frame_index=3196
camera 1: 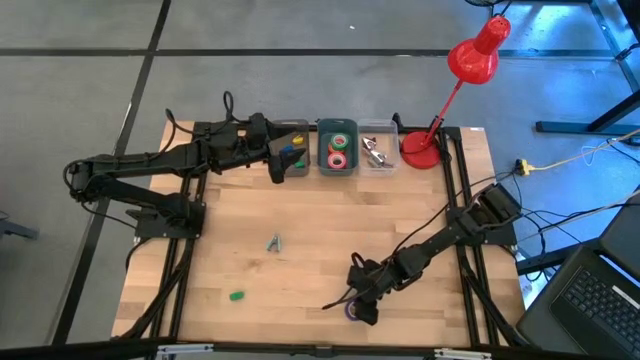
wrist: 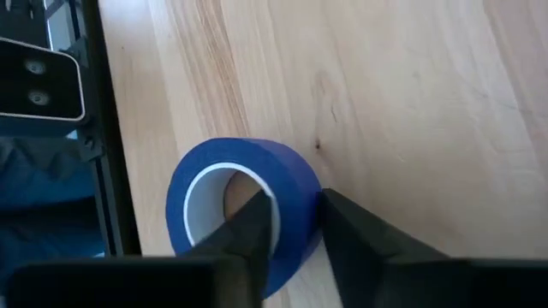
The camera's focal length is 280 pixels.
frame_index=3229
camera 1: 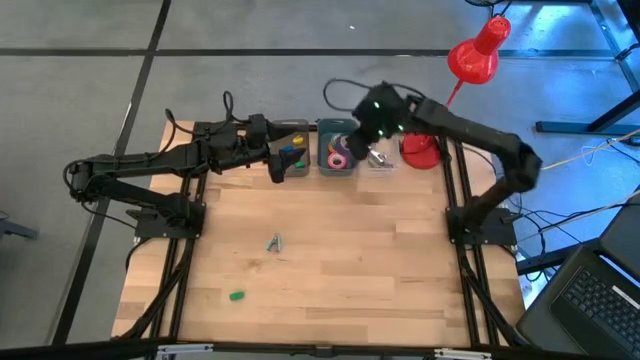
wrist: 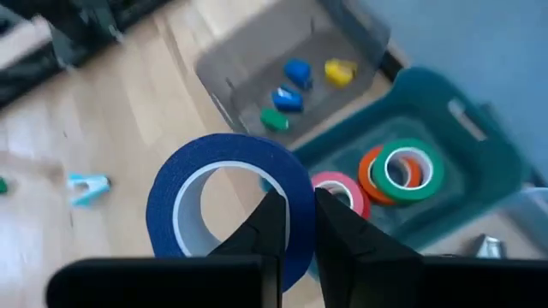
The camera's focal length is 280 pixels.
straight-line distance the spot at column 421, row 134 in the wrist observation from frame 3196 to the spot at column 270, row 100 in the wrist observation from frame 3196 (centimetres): 5.7
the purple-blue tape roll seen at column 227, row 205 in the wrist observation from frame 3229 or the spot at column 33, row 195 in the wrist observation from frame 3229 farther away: spot at column 33, row 195 in the wrist observation from frame 3229
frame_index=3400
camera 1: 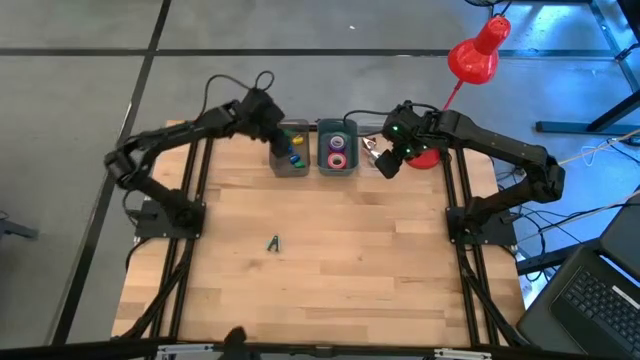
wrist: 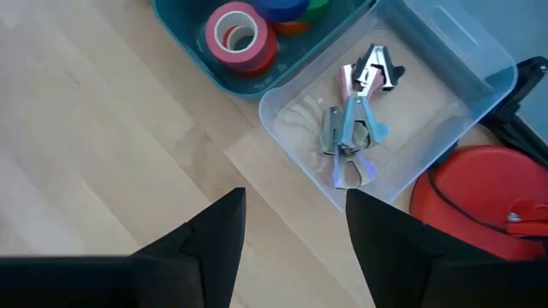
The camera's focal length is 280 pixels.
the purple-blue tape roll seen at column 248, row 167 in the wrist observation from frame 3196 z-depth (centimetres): 9.4
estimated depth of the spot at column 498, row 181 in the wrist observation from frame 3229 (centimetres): 25.3
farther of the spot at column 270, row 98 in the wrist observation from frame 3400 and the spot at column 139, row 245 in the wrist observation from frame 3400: spot at column 139, row 245 in the wrist observation from frame 3400
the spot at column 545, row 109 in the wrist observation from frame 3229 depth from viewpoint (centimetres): 30.8
